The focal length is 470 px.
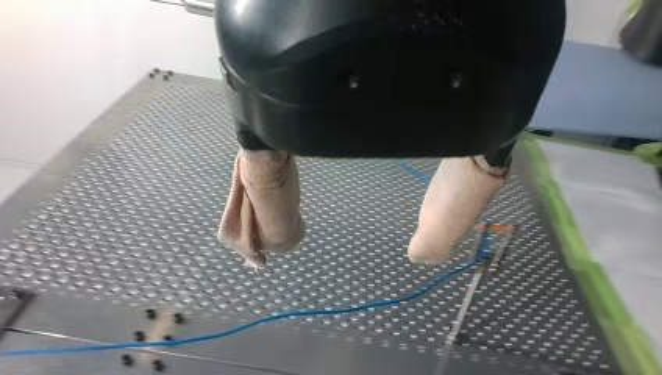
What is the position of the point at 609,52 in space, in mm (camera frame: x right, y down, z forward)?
(818, -449, 1424)

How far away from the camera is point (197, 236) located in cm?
62.9

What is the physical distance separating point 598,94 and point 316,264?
97.1 cm

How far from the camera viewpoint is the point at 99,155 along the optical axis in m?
0.751

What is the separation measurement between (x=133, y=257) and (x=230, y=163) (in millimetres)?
256

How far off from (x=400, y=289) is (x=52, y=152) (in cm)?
167.4

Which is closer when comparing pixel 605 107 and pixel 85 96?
pixel 605 107

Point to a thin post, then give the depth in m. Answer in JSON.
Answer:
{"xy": [472, 288], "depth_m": 0.499}

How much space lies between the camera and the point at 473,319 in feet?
1.884

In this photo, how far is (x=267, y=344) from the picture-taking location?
1.652 ft

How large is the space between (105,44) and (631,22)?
5.439 ft

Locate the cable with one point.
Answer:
[313,313]

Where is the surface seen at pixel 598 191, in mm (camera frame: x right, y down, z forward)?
(495, -21, 898)

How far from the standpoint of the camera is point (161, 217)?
0.650 m

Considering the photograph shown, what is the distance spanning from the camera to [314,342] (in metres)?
0.513

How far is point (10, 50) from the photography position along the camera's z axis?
5.133 ft

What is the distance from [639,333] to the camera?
0.592 m

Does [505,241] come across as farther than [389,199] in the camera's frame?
No

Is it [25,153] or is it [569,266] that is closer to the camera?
[569,266]
